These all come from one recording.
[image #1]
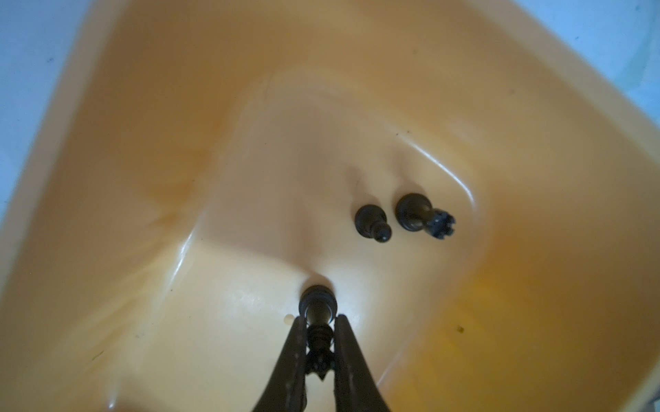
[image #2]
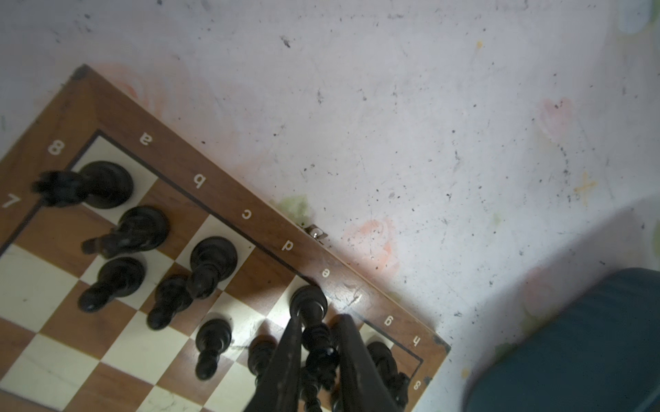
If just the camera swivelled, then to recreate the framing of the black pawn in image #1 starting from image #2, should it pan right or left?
left
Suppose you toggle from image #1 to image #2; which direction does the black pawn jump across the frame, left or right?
left
